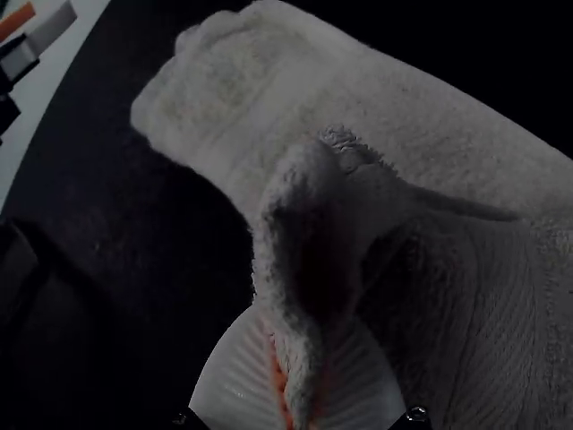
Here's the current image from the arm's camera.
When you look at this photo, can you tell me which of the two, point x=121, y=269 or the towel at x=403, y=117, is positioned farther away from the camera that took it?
Point x=121, y=269
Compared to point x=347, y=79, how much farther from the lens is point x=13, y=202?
~21.2 cm
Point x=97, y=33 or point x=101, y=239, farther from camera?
Point x=97, y=33
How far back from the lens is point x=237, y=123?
~22.6 cm
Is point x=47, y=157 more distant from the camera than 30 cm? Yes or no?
Yes
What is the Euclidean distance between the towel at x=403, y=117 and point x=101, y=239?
~21.6 cm
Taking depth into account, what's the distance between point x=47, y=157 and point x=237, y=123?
~26.3 cm
